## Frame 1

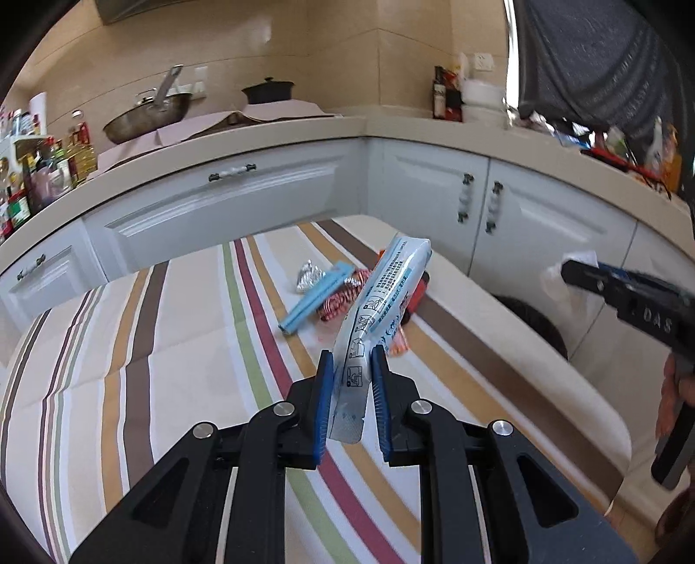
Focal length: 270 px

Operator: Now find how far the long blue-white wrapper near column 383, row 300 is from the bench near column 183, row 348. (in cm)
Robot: A straight line from the bench near column 183, row 348 to the long blue-white wrapper near column 383, row 300 would be 19.8 centimeters long.
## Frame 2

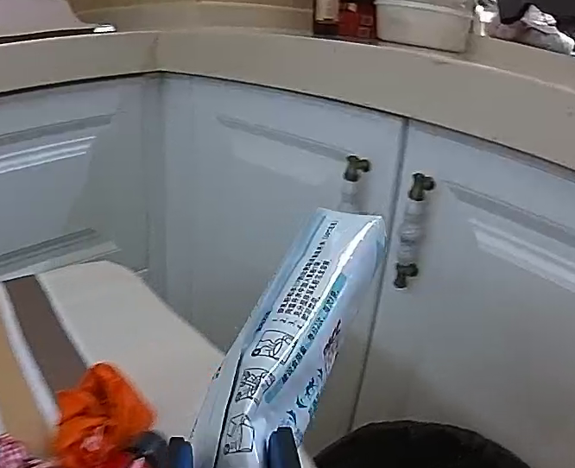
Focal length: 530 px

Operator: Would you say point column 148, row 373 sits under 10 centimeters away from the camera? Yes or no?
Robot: no
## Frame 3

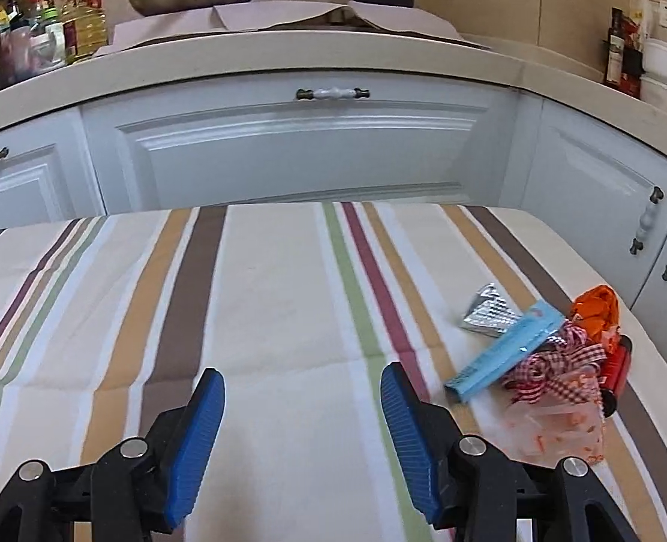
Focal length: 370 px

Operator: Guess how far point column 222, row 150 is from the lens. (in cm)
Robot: Seen from the camera, point column 222, row 150 lies at a depth of 53.6 centimeters.
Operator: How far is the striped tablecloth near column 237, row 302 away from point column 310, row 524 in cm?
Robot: Measured point to point, the striped tablecloth near column 237, row 302 and point column 310, row 524 are 15.6 centimeters apart.
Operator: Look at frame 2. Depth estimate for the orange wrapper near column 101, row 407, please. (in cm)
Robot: The estimated depth of the orange wrapper near column 101, row 407 from the camera is 22.1 centimeters.
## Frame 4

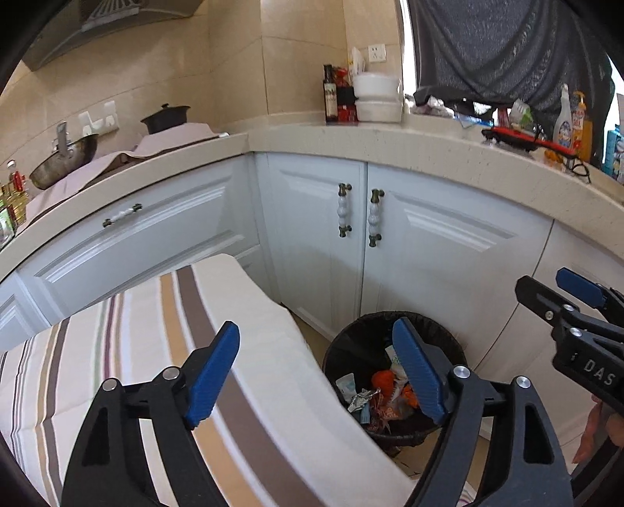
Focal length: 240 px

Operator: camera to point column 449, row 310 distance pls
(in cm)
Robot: The distance from the camera to point column 449, row 310 is 41.1 centimeters.
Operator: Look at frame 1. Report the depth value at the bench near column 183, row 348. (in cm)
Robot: The depth at the bench near column 183, row 348 is 21.3 centimeters.
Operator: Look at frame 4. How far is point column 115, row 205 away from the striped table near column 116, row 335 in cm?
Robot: The Euclidean distance from point column 115, row 205 to the striped table near column 116, row 335 measures 37.2 centimeters.
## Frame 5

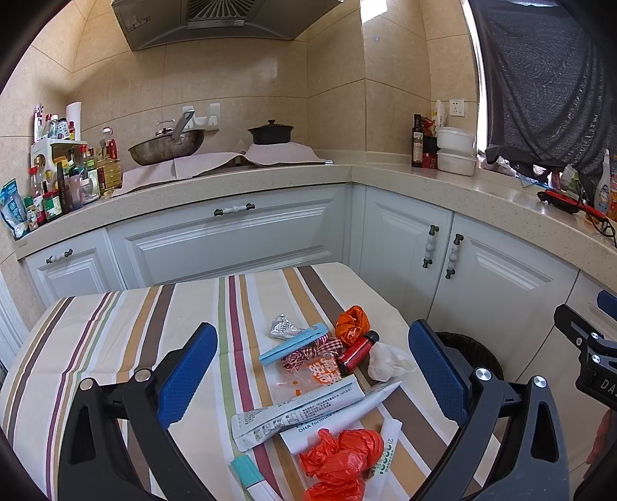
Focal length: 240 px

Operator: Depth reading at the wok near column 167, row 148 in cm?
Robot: In camera coordinates, the wok near column 167, row 148 has a depth of 61.7 centimeters.
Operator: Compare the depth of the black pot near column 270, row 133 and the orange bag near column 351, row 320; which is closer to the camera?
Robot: Comparing the black pot near column 270, row 133 with the orange bag near column 351, row 320, the nearer to the camera is the orange bag.
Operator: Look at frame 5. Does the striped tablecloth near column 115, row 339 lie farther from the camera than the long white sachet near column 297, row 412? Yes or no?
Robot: yes
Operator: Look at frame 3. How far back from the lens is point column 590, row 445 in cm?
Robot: From the lens, point column 590, row 445 is about 14.3 centimeters away.
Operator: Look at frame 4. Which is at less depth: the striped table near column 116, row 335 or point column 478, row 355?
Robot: Between the striped table near column 116, row 335 and point column 478, row 355, the one closer to the camera is the striped table near column 116, row 335.
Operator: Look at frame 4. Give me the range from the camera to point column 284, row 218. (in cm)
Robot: The z-distance from the camera to point column 284, row 218 is 69.3 centimeters.
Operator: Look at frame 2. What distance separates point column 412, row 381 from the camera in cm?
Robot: Measured from the camera, point column 412, row 381 is 56.3 centimeters away.
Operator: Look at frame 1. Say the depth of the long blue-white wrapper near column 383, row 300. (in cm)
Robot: The long blue-white wrapper near column 383, row 300 appears at a camera distance of 13.5 centimeters.
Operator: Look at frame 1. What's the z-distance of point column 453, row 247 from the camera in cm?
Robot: The camera sees point column 453, row 247 at a depth of 63.9 centimeters.
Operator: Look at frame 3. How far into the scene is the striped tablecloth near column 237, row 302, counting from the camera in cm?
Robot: From where the picture was taken, the striped tablecloth near column 237, row 302 is about 24.6 centimeters away.
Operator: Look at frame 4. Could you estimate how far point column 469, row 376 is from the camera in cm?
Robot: Point column 469, row 376 sits 6.6 centimeters from the camera.
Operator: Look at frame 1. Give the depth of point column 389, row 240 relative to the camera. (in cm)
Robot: The distance between the lens and point column 389, row 240 is 37.6 centimeters.
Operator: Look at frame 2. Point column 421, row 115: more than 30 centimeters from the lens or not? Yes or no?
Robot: yes
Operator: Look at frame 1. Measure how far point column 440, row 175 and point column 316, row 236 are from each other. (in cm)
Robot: From point column 440, row 175 to point column 316, row 236 it is 38.4 centimeters.
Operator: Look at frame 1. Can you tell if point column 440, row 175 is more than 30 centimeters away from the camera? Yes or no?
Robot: yes
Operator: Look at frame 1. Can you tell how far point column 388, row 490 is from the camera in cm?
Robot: The z-distance from the camera to point column 388, row 490 is 12.3 centimeters.
